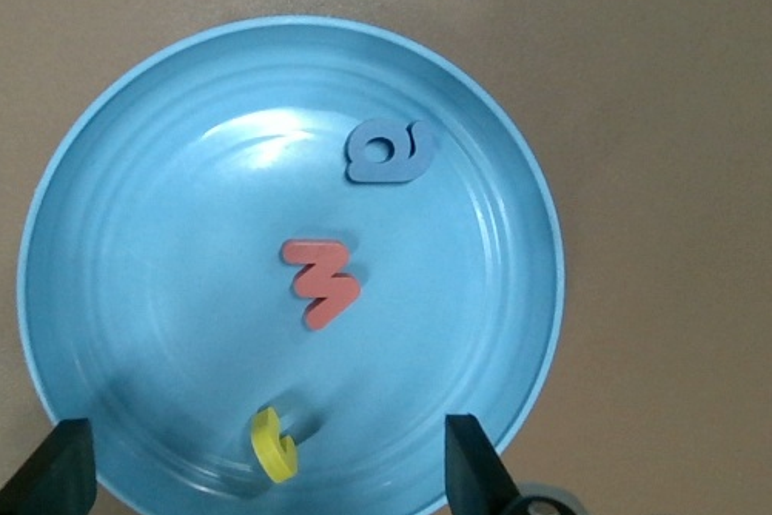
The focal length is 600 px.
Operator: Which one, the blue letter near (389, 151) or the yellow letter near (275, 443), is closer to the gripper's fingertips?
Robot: the yellow letter
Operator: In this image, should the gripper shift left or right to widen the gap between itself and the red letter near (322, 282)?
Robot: left
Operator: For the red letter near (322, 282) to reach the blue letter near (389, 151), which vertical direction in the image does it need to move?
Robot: up
